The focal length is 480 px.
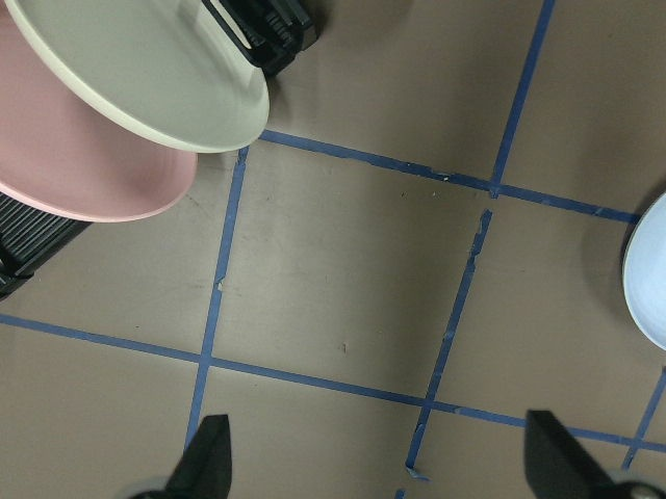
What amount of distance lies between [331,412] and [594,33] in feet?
1.471

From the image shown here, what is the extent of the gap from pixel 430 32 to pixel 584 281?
11.30 inches

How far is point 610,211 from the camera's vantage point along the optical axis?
470 mm

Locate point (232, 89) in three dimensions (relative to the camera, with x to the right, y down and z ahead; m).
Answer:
(-0.087, -0.136, 0.406)

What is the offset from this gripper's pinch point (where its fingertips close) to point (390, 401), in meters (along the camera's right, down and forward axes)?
(0.047, 0.105, 0.362)

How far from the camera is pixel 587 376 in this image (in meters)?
0.517

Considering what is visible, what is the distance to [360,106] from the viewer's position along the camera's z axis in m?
0.444

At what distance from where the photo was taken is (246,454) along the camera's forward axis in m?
0.536

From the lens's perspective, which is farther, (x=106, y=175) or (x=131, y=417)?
(x=131, y=417)

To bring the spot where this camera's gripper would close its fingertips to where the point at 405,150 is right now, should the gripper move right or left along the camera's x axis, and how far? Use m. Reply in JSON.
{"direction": "right", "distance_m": 0.053}

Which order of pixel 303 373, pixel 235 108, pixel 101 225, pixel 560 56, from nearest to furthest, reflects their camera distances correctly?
pixel 235 108 → pixel 560 56 → pixel 101 225 → pixel 303 373

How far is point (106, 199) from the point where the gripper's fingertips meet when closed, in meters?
0.268

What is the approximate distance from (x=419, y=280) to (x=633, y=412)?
0.941ft

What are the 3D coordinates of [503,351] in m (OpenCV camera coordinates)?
(0.176, 0.106, 0.509)

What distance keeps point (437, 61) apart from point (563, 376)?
0.351 metres

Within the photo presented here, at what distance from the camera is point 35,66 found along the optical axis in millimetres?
351

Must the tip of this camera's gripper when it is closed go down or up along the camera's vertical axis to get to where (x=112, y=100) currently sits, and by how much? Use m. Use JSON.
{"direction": "up", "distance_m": 0.146}

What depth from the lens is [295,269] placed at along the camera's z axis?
484 millimetres

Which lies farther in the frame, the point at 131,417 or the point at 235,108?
the point at 131,417

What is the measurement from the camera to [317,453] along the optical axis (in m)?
0.537

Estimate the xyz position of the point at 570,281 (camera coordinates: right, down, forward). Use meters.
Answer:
(0.238, 0.030, 0.489)

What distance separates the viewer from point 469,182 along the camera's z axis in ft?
1.517

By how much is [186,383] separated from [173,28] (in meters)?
0.345

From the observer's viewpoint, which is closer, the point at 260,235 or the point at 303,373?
the point at 260,235

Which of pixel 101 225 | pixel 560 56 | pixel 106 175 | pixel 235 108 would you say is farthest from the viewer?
pixel 101 225

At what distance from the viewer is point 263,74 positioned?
1.376 feet
